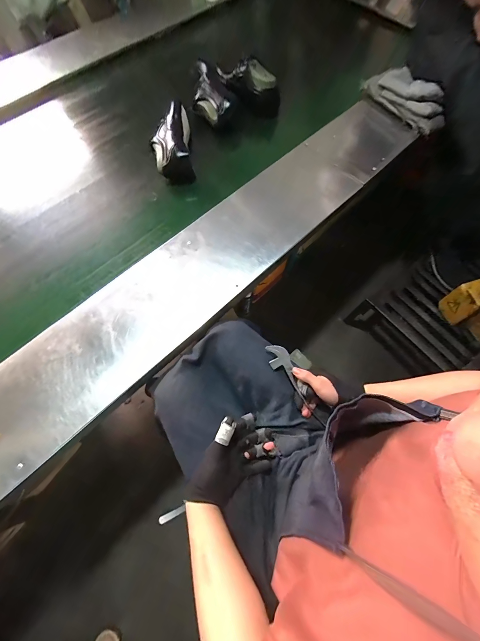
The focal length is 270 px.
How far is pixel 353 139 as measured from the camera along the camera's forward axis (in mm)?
866

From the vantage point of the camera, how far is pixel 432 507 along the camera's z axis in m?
0.207

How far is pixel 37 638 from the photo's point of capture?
3.115 feet

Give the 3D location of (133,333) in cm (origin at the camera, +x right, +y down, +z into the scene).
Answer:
(-22.8, 2.8, 57.8)

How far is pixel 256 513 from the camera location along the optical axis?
478mm

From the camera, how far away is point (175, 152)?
2.309ft

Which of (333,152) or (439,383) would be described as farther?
(333,152)

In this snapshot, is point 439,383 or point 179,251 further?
point 179,251

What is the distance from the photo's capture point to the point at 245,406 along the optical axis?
57.0cm

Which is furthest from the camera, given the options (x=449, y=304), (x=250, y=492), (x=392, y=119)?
(x=449, y=304)

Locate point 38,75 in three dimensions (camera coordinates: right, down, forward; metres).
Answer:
(-0.739, -0.897, 0.986)

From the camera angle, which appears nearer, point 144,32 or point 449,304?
point 449,304

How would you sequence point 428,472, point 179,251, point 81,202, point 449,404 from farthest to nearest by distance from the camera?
1. point 81,202
2. point 179,251
3. point 449,404
4. point 428,472

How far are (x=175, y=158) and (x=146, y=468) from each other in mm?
1198

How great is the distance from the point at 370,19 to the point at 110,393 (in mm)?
1406

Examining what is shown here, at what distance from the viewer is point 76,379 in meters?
0.533

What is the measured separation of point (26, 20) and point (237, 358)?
1611 mm

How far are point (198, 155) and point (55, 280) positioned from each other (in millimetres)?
701

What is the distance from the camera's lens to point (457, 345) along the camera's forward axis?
106.4 centimetres

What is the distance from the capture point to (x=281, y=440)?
54.0 cm

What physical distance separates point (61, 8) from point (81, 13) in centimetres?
13.5

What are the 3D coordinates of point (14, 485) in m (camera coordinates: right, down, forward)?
(-0.400, 0.292, 0.478)

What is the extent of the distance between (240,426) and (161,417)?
0.502 feet
